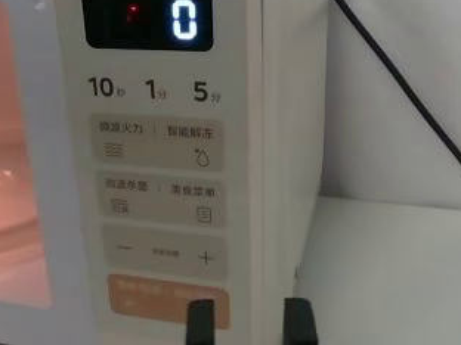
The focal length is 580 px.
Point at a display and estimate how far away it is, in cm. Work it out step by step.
Location: (124, 18)
Opposite edges: (84, 19), (212, 19)
Span in pixels = 212 - 84 = 128 px
Real span: about 5.2 cm
Distance = focal length * real span / span in pixels = 580 * 5.2 / 128 = 23.6 cm
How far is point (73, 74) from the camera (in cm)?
24.0
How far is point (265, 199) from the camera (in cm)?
24.9
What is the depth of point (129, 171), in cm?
24.9
